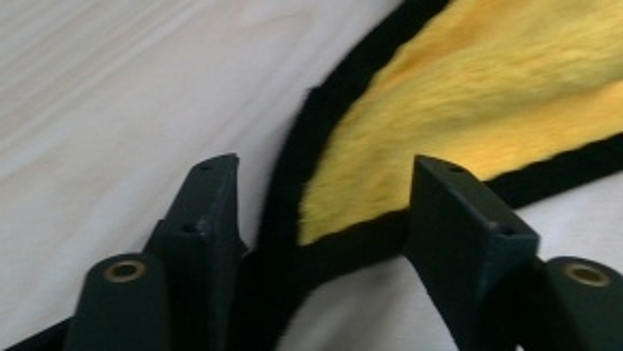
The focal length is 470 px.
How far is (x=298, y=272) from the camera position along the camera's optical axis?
115 millimetres

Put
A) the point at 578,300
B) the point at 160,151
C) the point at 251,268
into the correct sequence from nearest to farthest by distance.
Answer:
the point at 578,300 < the point at 251,268 < the point at 160,151

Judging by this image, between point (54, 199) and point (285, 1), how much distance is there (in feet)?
0.306

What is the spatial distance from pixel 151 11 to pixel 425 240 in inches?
4.46

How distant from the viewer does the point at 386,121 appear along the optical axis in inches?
4.39

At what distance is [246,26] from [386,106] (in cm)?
6.1

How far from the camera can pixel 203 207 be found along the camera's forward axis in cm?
7.8

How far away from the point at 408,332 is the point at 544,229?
0.153ft

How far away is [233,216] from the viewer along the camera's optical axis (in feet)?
0.303

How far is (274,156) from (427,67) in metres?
0.047

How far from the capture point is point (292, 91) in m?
0.139

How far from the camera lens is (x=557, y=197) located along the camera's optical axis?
0.131 metres

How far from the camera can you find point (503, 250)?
2.79 inches

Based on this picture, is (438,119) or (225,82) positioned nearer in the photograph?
(438,119)

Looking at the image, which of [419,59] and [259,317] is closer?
[259,317]

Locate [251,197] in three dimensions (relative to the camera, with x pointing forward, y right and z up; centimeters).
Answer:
(12.6, -1.6, -0.6)

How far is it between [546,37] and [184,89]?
0.338 ft

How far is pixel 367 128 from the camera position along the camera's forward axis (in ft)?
0.369

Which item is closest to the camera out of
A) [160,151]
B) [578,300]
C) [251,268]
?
[578,300]

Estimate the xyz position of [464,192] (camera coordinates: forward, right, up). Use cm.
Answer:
(8.2, 2.6, -0.3)

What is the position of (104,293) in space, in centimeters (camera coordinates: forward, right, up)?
(6.2, -2.8, -1.6)

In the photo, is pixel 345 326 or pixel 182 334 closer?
pixel 182 334

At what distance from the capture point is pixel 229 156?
9.9 cm
